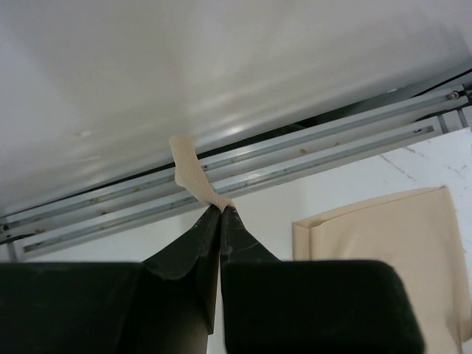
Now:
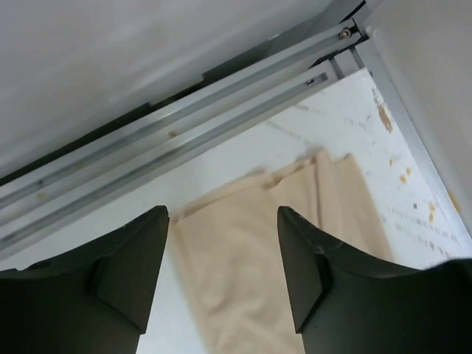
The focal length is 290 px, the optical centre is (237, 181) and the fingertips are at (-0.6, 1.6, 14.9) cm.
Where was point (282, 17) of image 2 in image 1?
[403, 77]
